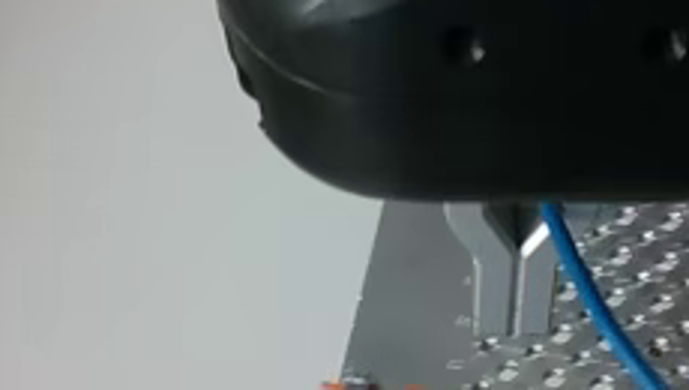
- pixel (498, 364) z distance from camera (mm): 379
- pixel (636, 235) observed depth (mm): 391
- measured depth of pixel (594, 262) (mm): 391
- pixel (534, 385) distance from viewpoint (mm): 370
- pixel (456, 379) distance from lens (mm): 380
